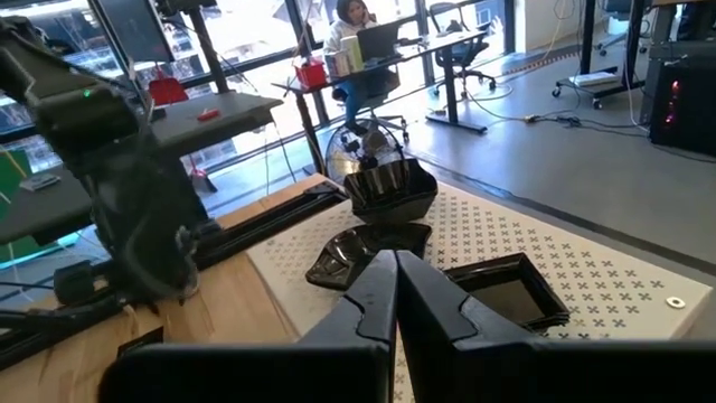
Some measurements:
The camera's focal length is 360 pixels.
From the viewpoint, the point at [316, 105] is farther than the point at [386, 334] by approximately 3.42 meters.
The distance from the camera to the point at [355, 37] is 2.37 meters.
The image puts the point at [580, 247] at a depth of 0.29 meters.
